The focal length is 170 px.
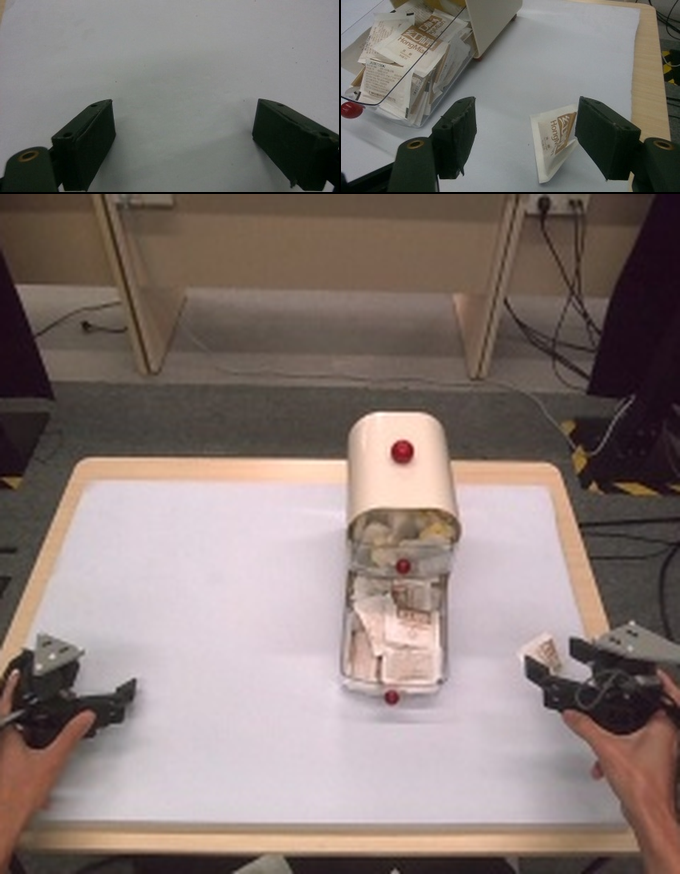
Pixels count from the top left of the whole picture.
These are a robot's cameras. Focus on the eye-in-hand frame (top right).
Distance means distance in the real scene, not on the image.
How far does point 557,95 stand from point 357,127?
0.231m

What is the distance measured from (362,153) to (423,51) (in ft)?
0.396

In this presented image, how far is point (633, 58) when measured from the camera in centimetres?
25.1

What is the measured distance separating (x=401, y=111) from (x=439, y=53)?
7.0 cm

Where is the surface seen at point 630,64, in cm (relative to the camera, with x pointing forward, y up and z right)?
(23.0, 4.2, 16.1)

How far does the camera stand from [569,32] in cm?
28.4

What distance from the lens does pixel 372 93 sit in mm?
175

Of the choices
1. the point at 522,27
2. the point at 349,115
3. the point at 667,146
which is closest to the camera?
the point at 667,146

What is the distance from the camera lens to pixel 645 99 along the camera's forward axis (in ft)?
0.675

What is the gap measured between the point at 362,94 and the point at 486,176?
0.156m

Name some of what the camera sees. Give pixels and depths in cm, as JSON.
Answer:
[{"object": "small white-and-brown paper sachet", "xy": [554, 140], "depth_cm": 15.7}]

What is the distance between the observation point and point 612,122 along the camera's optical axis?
0.231 ft

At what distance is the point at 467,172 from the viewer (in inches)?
6.16

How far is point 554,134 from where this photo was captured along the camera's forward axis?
0.522 feet

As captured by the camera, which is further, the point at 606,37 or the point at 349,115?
the point at 606,37

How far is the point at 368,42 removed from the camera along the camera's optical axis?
18.8 centimetres

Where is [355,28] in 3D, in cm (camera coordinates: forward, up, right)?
(19.8, 7.6, -17.8)

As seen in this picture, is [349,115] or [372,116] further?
[372,116]
